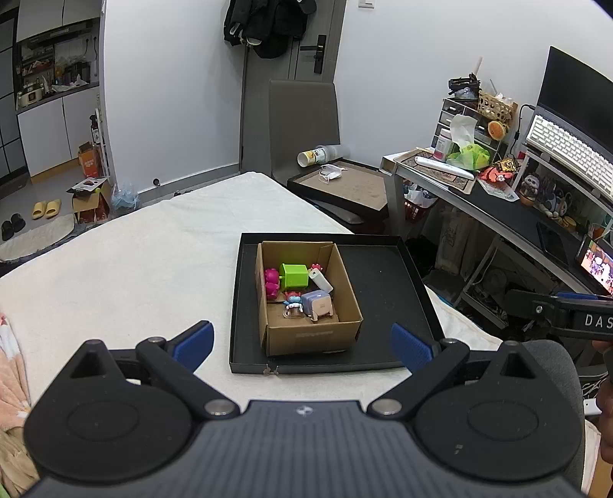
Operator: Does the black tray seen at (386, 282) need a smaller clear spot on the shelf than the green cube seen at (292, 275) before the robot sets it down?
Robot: no
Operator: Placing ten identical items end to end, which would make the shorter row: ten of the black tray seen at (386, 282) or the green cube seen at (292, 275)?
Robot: the green cube
